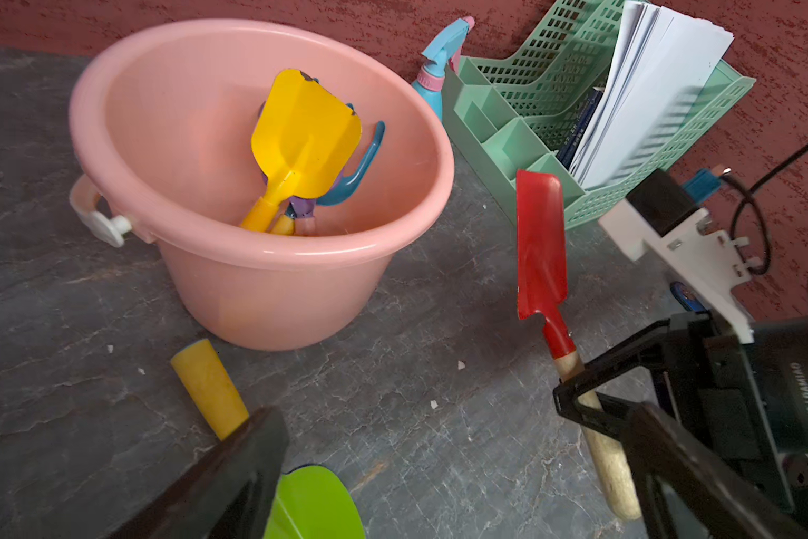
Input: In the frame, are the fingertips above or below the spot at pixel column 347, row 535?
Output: above
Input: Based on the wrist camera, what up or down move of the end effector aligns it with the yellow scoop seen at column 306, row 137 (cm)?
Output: 1.5 cm up
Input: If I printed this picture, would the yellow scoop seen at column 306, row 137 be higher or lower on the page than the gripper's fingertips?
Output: higher
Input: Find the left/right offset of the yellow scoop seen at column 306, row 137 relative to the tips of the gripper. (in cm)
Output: 11.8 cm left
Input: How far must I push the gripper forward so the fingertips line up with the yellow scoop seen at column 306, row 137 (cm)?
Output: 21.9 cm
